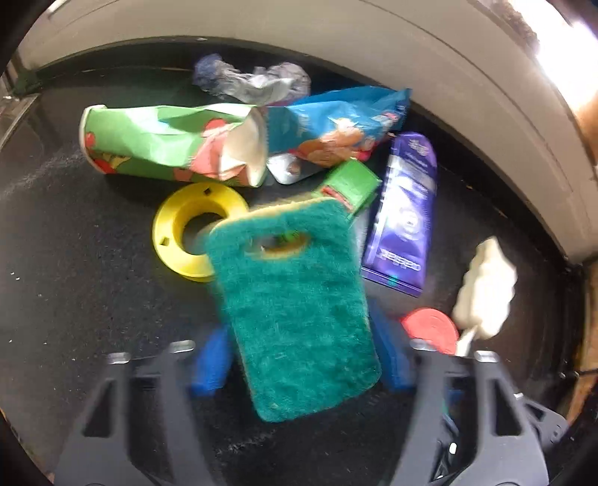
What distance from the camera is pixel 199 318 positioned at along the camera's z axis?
119 mm

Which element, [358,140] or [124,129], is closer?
[124,129]

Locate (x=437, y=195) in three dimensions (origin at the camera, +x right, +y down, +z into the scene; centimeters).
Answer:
(13.4, -4.5, 19.1)

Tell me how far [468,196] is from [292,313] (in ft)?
0.794

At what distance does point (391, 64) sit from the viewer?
147mm

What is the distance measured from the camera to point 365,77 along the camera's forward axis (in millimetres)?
169

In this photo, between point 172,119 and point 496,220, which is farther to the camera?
point 496,220

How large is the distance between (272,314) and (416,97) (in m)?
0.224

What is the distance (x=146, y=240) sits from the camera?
12.5cm

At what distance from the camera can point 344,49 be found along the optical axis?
0.150m

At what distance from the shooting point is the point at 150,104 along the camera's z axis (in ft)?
0.524

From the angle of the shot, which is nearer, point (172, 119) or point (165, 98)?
point (172, 119)

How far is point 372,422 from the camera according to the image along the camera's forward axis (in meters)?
0.116

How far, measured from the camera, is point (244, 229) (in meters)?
0.087

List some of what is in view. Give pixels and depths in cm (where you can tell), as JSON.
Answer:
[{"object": "black table", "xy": [74, 280]}, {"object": "green-and-yellow sponge", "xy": [295, 303], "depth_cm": 9.0}, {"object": "yellow plastic ring", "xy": [187, 231]}, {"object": "purple chocolate wrapper", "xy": [405, 213], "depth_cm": 15.8}, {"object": "blue snack wrapper", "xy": [336, 123], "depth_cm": 13.4}, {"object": "crushed green paper cup", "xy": [168, 144], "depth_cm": 9.9}]

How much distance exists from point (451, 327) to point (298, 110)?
0.567 ft

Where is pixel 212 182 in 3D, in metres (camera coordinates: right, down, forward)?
(-0.052, -0.036, 0.125)
